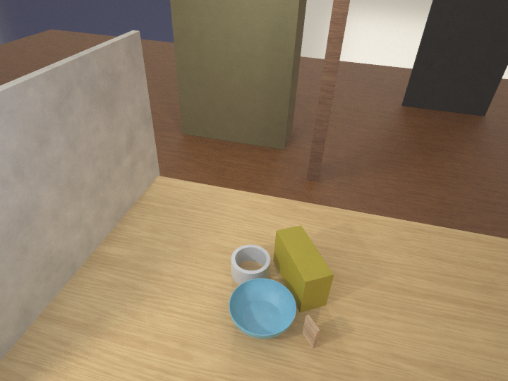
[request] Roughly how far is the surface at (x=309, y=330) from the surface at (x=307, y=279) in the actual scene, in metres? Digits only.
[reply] 0.102
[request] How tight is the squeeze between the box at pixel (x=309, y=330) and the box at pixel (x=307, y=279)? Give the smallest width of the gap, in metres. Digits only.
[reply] 0.046
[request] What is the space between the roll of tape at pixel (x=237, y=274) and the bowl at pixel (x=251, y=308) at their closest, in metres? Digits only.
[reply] 0.012
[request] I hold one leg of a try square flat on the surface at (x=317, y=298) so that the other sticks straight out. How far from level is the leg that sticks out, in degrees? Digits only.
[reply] 0
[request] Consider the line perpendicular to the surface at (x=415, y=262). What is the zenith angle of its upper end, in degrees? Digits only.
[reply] 0
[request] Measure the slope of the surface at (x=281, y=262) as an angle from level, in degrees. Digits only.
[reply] 90
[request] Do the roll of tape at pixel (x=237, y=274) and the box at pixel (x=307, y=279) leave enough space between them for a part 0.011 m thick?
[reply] yes
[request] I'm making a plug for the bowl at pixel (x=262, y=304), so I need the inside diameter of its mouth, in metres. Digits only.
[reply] 0.140
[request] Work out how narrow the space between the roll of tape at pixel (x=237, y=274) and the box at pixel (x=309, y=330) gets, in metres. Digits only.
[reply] 0.151
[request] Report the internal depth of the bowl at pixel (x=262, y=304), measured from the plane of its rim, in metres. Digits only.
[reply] 0.043
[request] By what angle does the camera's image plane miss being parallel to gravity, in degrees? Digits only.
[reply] 36
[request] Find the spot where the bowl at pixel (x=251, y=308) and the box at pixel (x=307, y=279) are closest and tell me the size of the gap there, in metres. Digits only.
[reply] 0.014
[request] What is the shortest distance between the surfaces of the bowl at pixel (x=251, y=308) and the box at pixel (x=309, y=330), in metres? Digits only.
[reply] 0.021
